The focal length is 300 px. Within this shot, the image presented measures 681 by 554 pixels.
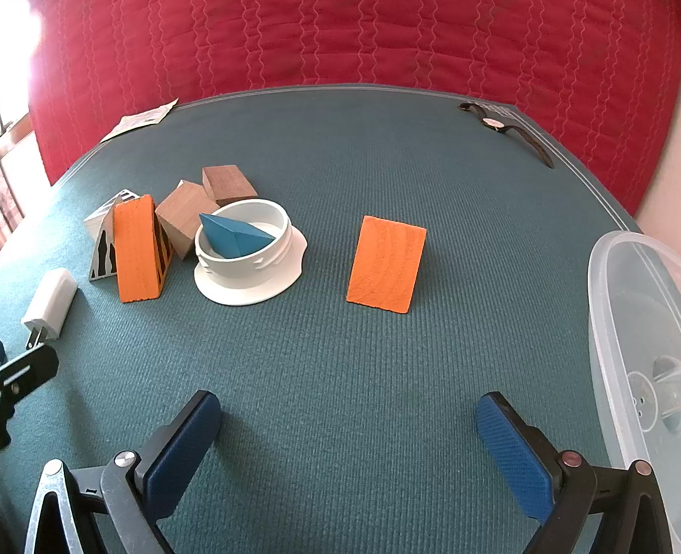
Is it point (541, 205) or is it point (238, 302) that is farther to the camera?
point (541, 205)

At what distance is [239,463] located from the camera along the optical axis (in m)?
0.09

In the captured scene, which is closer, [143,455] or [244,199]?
[143,455]

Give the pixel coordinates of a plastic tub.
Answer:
(666, 365)

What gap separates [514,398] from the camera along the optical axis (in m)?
0.11

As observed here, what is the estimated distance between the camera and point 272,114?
0.34 meters

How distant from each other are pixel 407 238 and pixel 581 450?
0.424 ft

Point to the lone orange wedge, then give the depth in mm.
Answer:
(386,264), 137 mm

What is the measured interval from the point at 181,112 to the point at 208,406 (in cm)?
51.0

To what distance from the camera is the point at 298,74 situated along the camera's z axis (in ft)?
1.49

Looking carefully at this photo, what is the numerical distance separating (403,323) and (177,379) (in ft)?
0.35

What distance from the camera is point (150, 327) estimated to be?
0.13 metres

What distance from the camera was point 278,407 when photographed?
10.9 cm

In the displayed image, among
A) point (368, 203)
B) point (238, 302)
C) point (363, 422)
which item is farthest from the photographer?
point (368, 203)

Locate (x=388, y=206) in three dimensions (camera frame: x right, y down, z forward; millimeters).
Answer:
(31, -47, 196)

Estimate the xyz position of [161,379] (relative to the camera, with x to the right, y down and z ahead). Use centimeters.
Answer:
(-8.2, 4.4, 11.5)

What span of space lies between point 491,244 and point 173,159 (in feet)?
1.02

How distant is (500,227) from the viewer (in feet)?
0.60

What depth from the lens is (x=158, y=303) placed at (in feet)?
0.47
